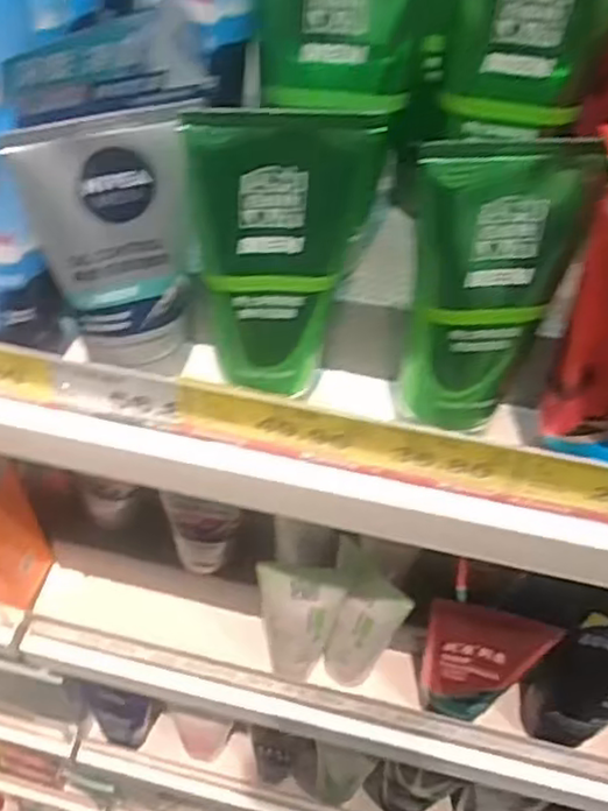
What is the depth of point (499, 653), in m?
0.489
